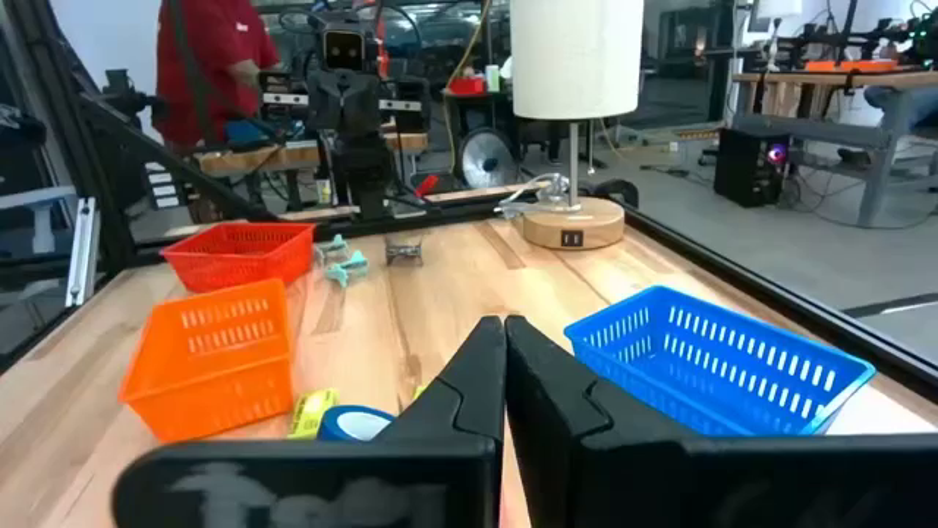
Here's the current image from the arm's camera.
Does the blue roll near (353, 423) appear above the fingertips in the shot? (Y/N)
N
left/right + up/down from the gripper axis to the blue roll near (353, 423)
8.1 cm to the left / 14.0 cm down
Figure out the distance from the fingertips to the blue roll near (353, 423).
21.8 cm
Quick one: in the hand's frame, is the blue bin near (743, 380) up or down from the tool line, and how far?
14.8 cm down
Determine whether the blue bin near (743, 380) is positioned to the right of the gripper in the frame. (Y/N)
Y
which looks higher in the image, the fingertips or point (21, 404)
the fingertips
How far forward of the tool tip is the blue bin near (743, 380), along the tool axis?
20.2 cm
